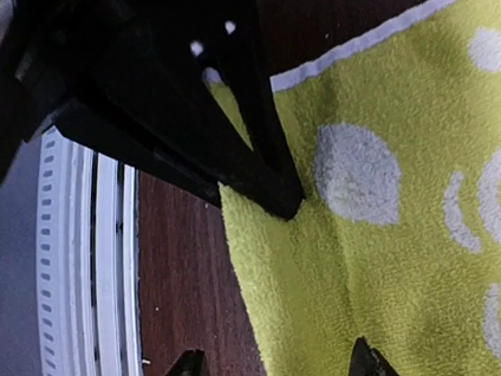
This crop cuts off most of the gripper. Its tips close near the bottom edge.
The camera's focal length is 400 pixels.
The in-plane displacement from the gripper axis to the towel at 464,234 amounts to 5.5 cm right and 2.2 cm up.
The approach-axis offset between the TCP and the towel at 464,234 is 2.7 cm.
